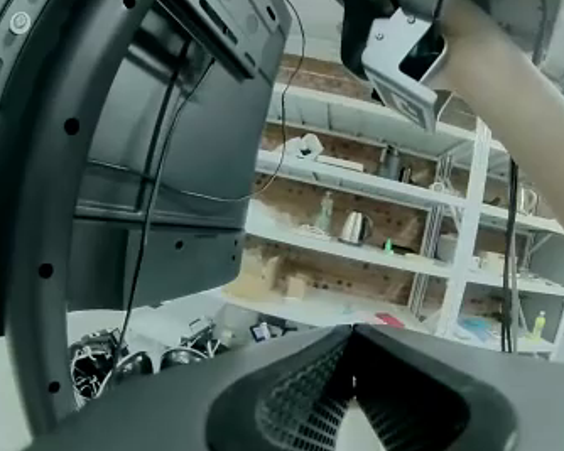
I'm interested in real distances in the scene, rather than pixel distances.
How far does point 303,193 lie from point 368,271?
33.78 inches

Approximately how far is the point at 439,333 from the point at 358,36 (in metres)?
1.64

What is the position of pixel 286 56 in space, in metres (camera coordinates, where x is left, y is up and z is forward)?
(0.023, 1.582, 2.152)

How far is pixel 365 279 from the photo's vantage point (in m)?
2.05

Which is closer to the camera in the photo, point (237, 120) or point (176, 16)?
point (176, 16)

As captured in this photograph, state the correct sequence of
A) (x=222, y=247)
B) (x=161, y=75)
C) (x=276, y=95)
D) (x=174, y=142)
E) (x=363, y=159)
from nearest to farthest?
(x=161, y=75)
(x=174, y=142)
(x=222, y=247)
(x=276, y=95)
(x=363, y=159)

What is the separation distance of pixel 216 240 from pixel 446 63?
1.393 feet

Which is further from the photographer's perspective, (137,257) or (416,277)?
(416,277)

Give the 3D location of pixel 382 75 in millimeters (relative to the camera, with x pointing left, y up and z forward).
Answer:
(-56, 90, 128)

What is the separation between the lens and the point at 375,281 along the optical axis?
203.5 cm

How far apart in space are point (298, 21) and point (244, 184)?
7.743 feet

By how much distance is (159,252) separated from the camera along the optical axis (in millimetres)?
353

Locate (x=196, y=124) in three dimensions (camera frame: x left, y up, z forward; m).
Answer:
(0.141, 0.159, 0.399)

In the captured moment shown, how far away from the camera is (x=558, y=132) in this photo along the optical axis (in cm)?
9.7

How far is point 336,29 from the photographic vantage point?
1.98 m

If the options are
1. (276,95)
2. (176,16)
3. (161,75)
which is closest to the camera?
(176,16)

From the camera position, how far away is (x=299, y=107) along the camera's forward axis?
168.4 centimetres

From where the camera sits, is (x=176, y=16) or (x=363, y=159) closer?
(x=176, y=16)

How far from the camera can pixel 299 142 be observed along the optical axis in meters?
1.55

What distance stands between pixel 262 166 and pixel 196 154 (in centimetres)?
172.3

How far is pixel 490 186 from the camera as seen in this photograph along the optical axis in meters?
1.79

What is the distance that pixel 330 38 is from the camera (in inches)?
81.31

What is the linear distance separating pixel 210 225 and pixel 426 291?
2036 mm
